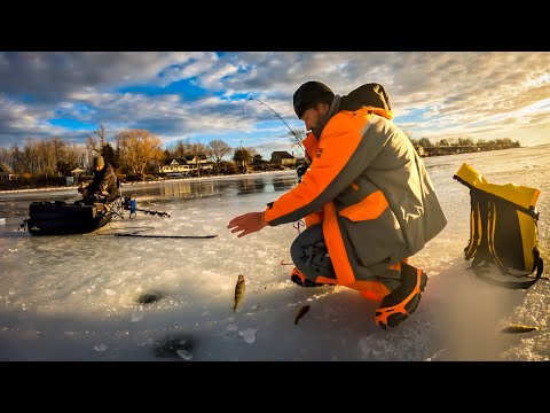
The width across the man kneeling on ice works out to 0.90 m.
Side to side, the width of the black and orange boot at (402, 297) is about 0.12 m.
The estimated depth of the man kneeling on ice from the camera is 1.56 m.
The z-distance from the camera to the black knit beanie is 1.72 m.
